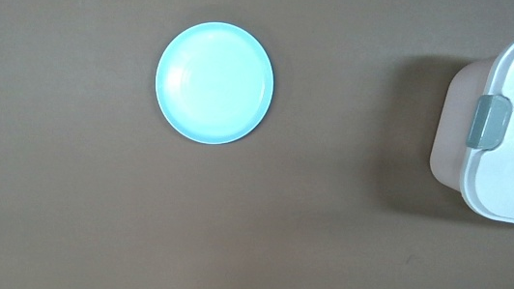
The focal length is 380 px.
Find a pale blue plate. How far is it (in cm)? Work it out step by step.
Location: (214, 78)
Edge pixels: (214, 22), (214, 143)
Span in pixels = 143 - 22 = 121 px
Actual span ≈ 18.4 cm
Depth = focal length · actual span / span in pixels = 380 · 18.4 / 121 = 57.8 cm
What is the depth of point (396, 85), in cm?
59.4
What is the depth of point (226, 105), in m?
0.606
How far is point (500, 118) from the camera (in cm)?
45.0
